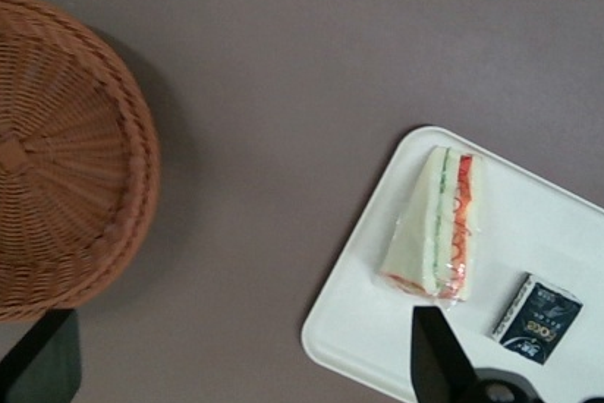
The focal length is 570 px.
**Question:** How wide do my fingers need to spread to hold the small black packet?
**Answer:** about 2.2 in

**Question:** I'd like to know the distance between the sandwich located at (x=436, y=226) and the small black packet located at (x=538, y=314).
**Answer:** about 6.1 in

